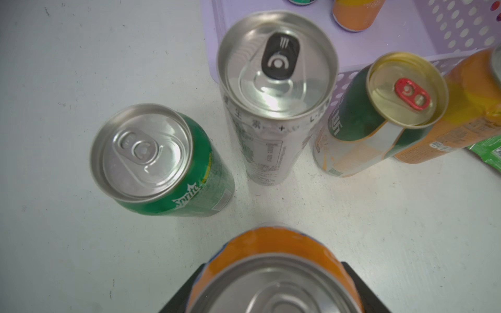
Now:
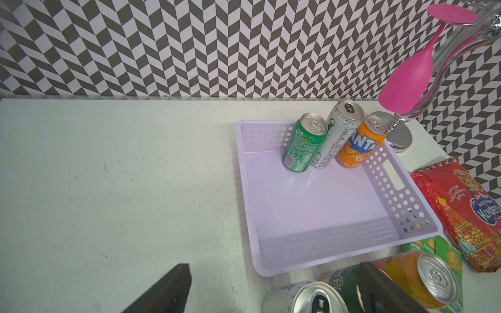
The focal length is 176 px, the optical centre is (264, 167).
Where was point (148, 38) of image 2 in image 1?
out of view
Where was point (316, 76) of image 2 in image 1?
out of view
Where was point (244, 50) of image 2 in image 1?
out of view
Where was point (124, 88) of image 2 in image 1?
out of view
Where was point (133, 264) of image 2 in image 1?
[94, 114]
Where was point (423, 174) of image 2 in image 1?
out of view
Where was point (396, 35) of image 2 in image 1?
out of view
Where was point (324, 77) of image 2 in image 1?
out of view
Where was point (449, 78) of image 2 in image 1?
out of view
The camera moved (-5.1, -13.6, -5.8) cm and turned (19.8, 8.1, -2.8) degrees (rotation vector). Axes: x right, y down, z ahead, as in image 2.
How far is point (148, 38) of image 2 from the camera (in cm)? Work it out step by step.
Same point in image 1: out of view, so can't triangulate
Depth ≈ 36.7 cm
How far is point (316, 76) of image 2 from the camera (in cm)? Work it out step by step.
Same point in image 1: out of view, so can't triangulate
Depth ≈ 53.8 cm
